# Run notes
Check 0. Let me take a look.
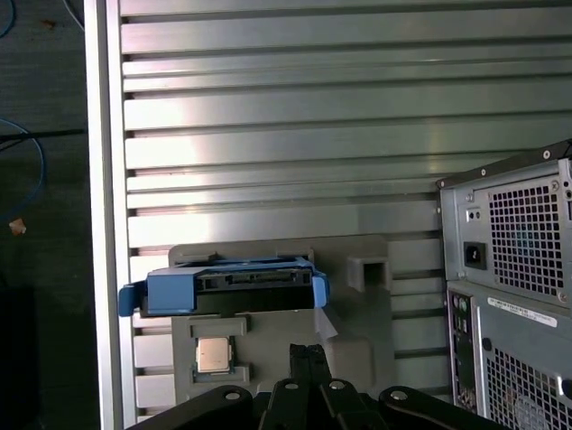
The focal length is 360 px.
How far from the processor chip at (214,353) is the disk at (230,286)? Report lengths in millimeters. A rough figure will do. Approx. 165mm.
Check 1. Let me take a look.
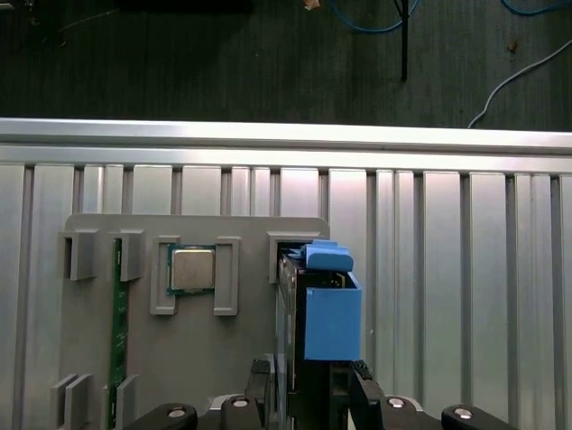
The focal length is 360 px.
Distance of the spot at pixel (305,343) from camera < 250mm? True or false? True.
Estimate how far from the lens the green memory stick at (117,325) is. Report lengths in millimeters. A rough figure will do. Approx. 254mm.
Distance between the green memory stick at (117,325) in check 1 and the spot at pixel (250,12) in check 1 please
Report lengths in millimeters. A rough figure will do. Approx. 1159mm.
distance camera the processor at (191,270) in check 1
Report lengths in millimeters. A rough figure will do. Approx. 267mm.
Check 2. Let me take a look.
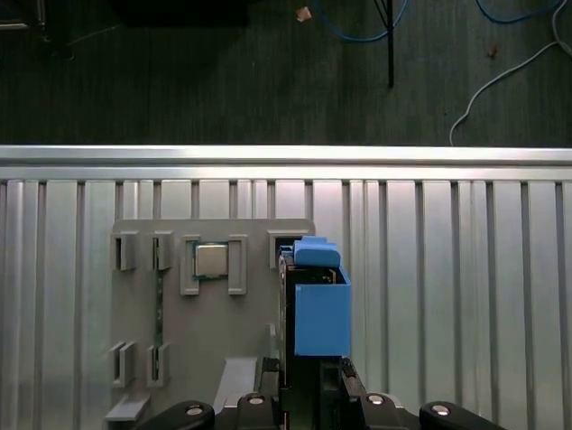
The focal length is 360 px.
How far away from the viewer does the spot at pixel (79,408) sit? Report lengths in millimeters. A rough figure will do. Approx. 356mm.
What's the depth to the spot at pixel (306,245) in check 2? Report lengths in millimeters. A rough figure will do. Approx. 136mm.
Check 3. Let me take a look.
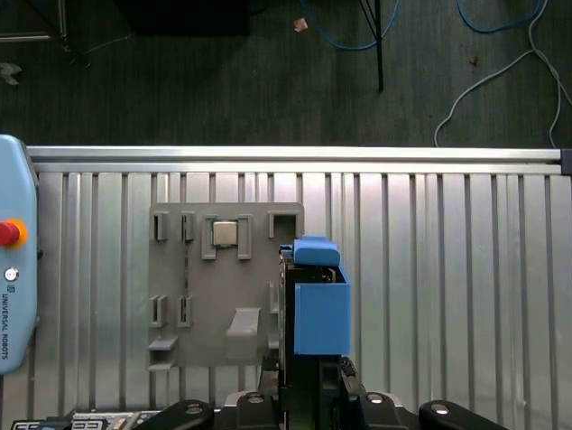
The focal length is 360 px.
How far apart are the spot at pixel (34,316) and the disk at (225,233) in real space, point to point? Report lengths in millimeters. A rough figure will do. Approx. 257mm.
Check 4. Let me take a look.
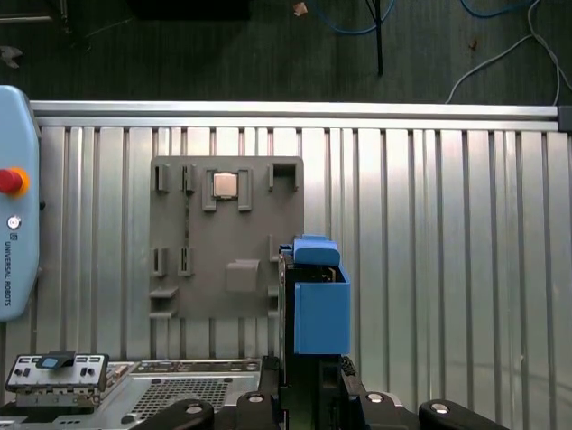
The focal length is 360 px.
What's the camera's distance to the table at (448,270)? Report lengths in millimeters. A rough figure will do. Approx. 498mm.
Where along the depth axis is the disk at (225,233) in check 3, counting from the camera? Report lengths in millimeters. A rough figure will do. Approx. 468mm.
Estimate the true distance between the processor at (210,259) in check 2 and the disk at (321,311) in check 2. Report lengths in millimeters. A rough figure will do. Approx. 248mm.
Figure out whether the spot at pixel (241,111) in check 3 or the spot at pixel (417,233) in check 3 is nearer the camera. The spot at pixel (417,233) in check 3.
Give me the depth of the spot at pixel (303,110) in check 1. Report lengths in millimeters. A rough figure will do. Approx. 1135mm.
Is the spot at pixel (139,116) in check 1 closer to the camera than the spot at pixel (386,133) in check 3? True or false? True.
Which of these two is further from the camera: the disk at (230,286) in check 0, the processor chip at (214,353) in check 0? The processor chip.
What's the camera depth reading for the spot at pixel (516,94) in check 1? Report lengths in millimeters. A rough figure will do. Approx. 1173mm.
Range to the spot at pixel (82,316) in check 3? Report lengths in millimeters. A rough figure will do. Approx. 471mm.
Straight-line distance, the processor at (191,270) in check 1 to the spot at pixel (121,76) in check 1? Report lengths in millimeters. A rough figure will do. Approx. 1074mm.
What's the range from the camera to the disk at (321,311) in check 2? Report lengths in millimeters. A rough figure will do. Approx. 120mm.
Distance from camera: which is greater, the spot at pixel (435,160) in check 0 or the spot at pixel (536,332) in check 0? The spot at pixel (435,160) in check 0.
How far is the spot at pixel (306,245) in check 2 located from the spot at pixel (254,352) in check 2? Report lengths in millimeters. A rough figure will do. Approx. 261mm.
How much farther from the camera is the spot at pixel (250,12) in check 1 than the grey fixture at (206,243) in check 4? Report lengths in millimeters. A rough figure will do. 673mm.
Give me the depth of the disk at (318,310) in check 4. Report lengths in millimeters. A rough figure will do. Approx. 127mm.
